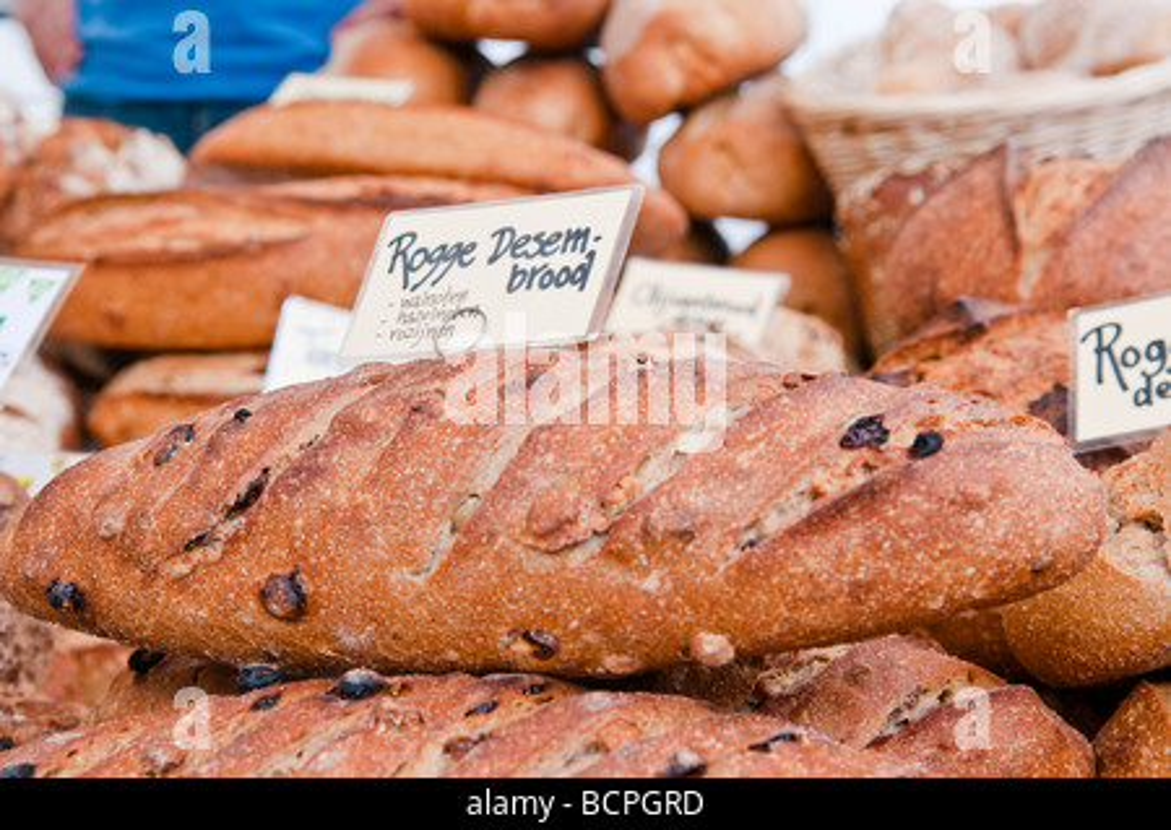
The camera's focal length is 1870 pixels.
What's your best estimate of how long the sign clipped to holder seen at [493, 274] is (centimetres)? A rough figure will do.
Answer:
Maybe 12cm.
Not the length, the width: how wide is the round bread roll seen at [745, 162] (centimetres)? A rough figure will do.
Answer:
That'd be about 11cm.
